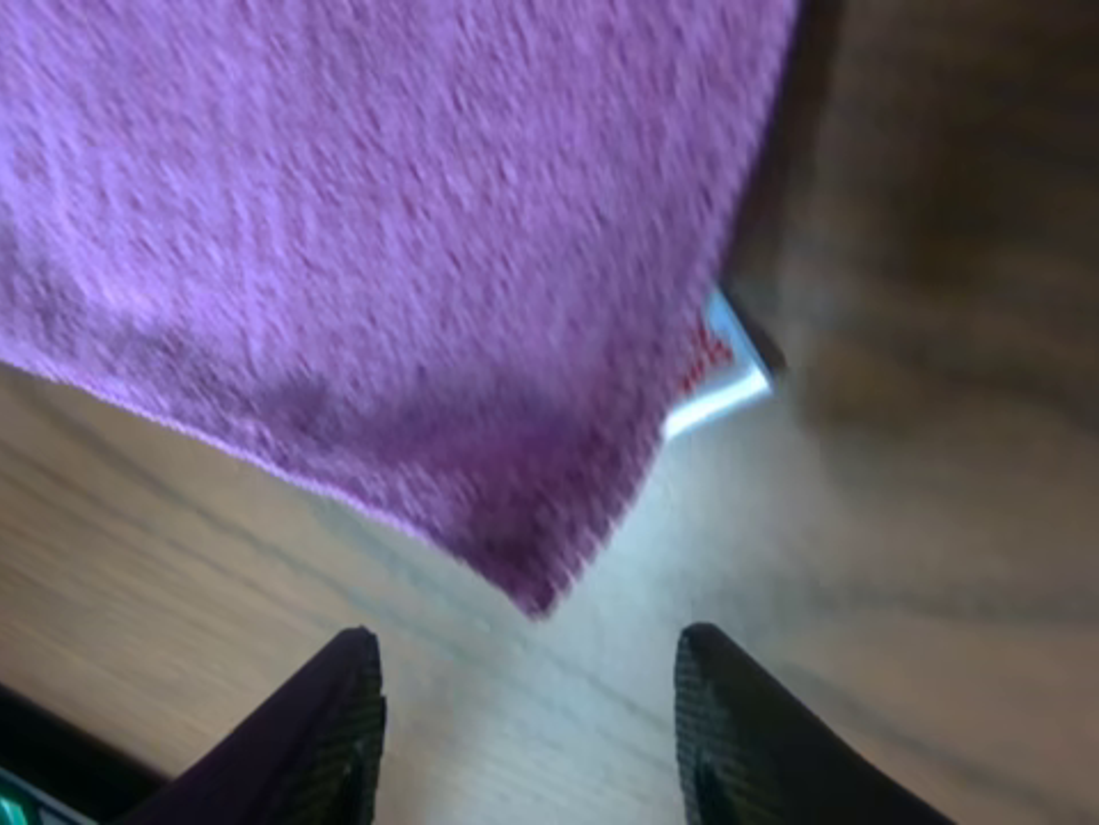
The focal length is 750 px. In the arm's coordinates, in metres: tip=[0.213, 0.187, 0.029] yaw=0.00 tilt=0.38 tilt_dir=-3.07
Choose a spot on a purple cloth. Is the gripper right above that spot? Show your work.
Purple cloth: pixel (326, 221)
Where the gripper would land: (582, 561)
Offset right in the image ~ -0.050 m
Offset up in the image ~ 0.047 m
Image right, in the arm's axes = (cos(yaw), sin(yaw)) = (cos(0.00), sin(0.00)) = (1.000, 0.000)
Image up, in the arm's axes = (-sin(yaw), cos(yaw)) = (0.000, 1.000)
Move = offset right * image right + offset up * image up = -0.050 * (1.000, 0.000) + 0.047 * (0.000, 1.000) = (-0.050, 0.047) m
Target = tip + move = (0.213, 0.187) + (-0.050, 0.047) = (0.163, 0.234) m
Length of the move = sqrt((-0.050)**2 + 0.047**2) = 0.069 m
Lined up (within 0.02 m)? 0.069 >= 0.02, so no
